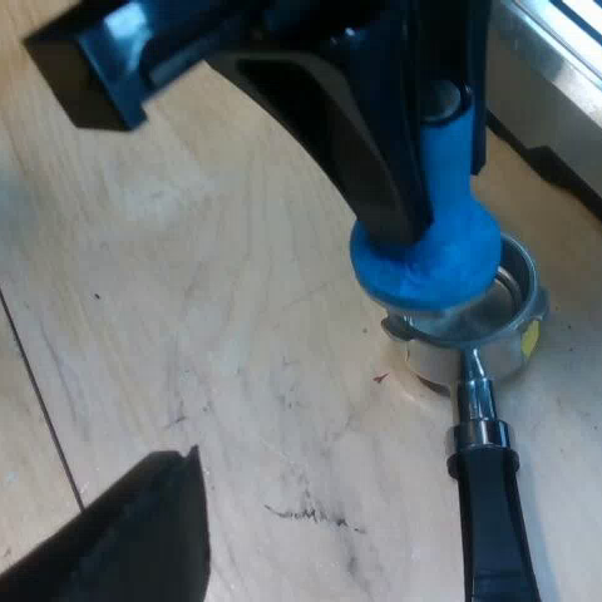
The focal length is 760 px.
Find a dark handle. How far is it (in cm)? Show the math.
Pixel: (498, 570)
Edges: (462, 530), (523, 522)
Apparent span = √((523 - 462)² + (530 - 522)²) = 62 px
True span ≈ 2.1 cm
Depth = focal length × true span / apparent span = 760 × 2.1 / 62 = 25.7 cm
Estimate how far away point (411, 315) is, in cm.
24.5
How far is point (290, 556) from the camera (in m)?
0.279
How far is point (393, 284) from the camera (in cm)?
24.0
